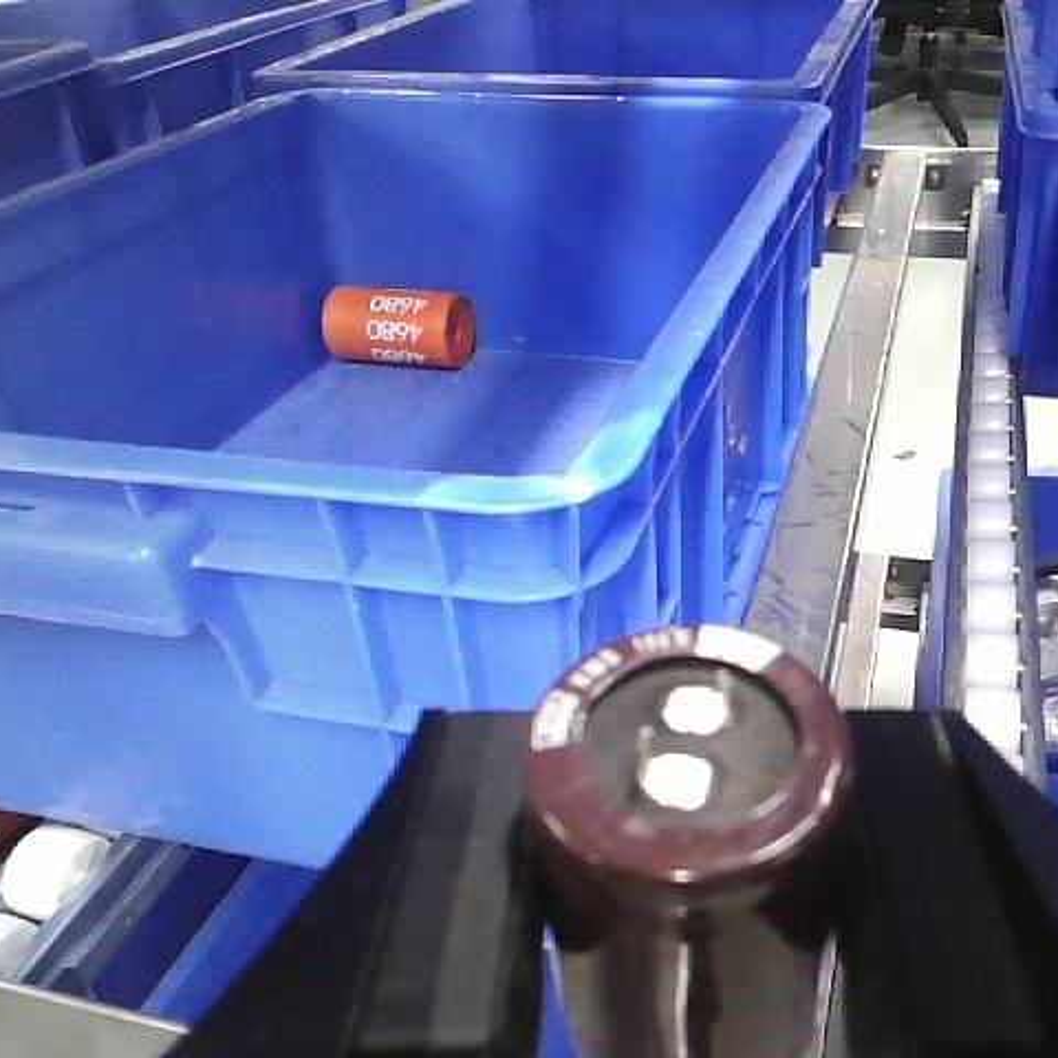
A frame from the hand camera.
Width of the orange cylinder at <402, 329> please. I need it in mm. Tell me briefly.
roughly 46 mm
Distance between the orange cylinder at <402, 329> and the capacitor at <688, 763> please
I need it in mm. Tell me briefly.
Around 615 mm.
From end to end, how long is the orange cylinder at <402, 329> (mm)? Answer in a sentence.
It comes to about 93 mm.
